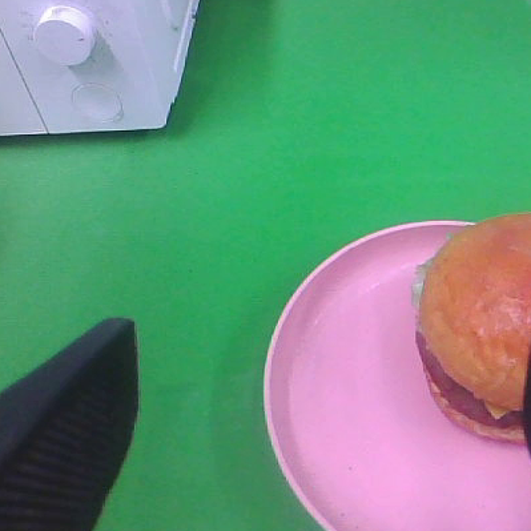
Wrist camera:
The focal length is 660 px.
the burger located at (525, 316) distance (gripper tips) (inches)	8
